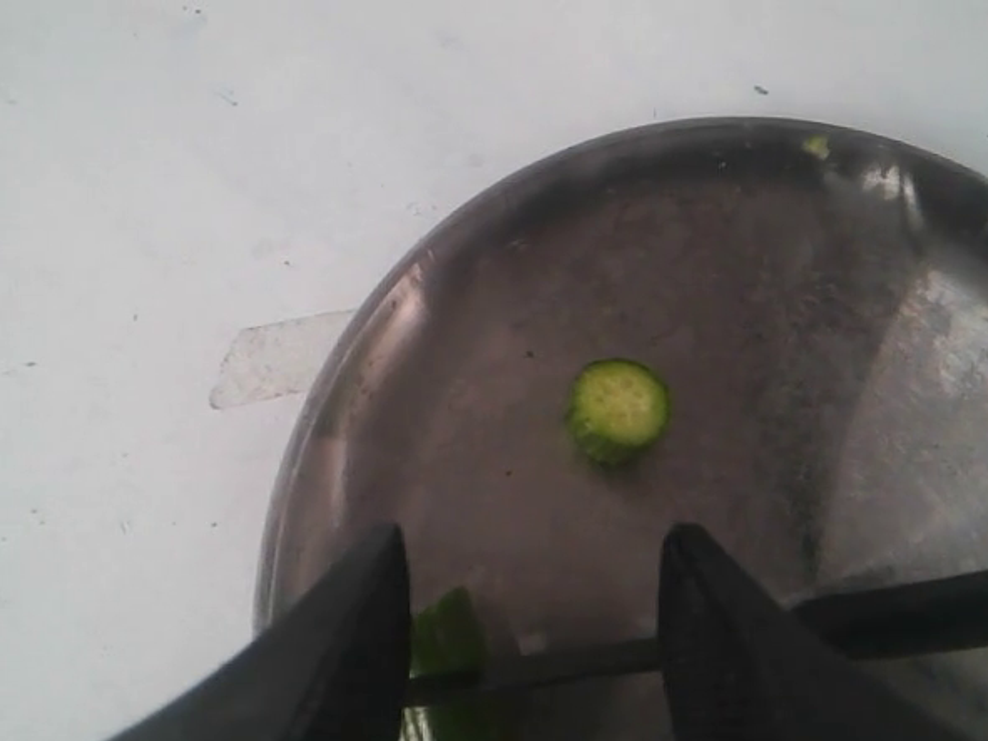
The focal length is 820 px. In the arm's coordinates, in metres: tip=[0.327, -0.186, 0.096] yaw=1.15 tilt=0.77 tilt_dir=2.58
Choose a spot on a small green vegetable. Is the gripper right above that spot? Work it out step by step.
Small green vegetable: pixel (447, 633)
Spot straight below the gripper: (488, 631)
Error right in the picture ≈ -0.010 m
Error up in the picture ≈ 0.000 m
Picture right, in the arm's axes = (cos(yaw), sin(yaw)) = (cos(1.15), sin(1.15)) = (0.408, 0.913)
Picture up, in the arm's axes = (-sin(yaw), cos(yaw)) = (-0.913, 0.408)
Move = error right · picture right + error up · picture up = -0.010 · (0.408, 0.913) + 0.000 · (-0.913, 0.408) = (-0.004, -0.009) m
Target = tip + move = (0.327, -0.186) + (-0.004, -0.009) = (0.323, -0.195) m
Distance to move = √((-0.004)² + (-0.009)²) = 0.010 m
Lined up (within 0.02 m)? 0.010 < 0.02, so yes
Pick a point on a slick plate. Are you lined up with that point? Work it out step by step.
Slick plate: pixel (328, 485)
Spot straight below the gripper: (488, 631)
Error right in the picture ≈ -0.039 m
Error up in the picture ≈ 0.032 m
Picture right, in the arm's axes = (cos(yaw), sin(yaw)) = (cos(1.15), sin(1.15)) = (0.408, 0.913)
Picture up, in the arm's axes = (-sin(yaw), cos(yaw)) = (-0.913, 0.408)
Move = error right · picture right + error up · picture up = -0.039 · (0.408, 0.913) + 0.032 · (-0.913, 0.408) = (-0.045, -0.023) m
Target = tip + move = (0.327, -0.186) + (-0.045, -0.023) = (0.282, -0.209) m
Distance to move = √((-0.045)² + (-0.023)²) = 0.051 m
Lined up (within 0.02 m)? 0.051 ≥ 0.02, so no
